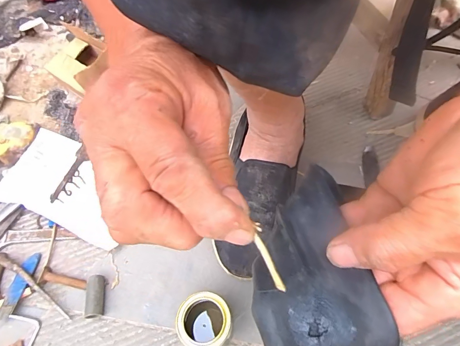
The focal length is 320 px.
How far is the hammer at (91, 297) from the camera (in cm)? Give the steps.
Opposite edges: (40, 277), (105, 287)
True size across the view: about 7.9 cm
Size in pixels = sqrt((105 - 40)^2 + (287 - 277)^2) = 66 px
Depth = focal length * true size / size in pixels = 320 * 7.9 / 66 = 38.3 cm
